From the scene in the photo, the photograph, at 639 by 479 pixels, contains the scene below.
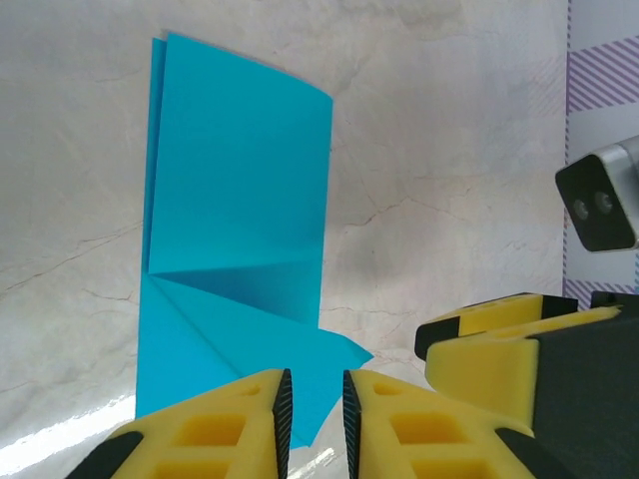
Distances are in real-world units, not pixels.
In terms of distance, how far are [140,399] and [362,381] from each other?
0.371 ft

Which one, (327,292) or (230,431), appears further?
(327,292)

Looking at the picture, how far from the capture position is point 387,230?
26.3 centimetres

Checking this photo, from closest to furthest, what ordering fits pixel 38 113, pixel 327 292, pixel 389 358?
pixel 38 113, pixel 327 292, pixel 389 358

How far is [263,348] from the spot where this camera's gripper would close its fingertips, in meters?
0.105

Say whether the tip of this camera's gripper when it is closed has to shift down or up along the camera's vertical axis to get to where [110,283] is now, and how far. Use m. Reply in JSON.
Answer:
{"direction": "up", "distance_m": 0.019}

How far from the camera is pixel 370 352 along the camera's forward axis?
25.8 cm

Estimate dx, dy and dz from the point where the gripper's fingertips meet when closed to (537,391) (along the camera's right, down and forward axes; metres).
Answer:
(0.065, 0.009, 0.021)

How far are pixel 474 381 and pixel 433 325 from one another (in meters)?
0.062

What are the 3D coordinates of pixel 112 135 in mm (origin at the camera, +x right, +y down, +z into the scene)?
(-73, -38, 142)

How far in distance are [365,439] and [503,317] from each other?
0.468 feet

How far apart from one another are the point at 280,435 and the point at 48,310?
98mm

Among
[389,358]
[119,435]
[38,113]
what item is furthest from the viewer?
[389,358]

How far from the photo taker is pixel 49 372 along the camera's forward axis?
0.434 feet

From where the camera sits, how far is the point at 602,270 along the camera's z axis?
584mm

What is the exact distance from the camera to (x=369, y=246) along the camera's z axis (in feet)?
0.821

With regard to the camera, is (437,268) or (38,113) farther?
(437,268)

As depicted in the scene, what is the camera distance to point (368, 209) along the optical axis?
0.247 m

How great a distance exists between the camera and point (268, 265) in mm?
195

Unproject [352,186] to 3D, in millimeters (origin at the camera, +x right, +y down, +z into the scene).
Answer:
(23, -33, 236)

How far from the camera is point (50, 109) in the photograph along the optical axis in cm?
12.8

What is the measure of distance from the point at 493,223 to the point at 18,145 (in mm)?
379

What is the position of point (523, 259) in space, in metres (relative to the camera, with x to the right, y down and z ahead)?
(0.244, 0.022, 0.454)

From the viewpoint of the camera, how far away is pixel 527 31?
1.384ft

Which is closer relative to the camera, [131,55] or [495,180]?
[131,55]

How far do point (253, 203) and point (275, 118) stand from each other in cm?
4.4

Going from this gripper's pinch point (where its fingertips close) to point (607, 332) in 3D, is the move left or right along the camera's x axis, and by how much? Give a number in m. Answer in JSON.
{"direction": "right", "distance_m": 0.085}
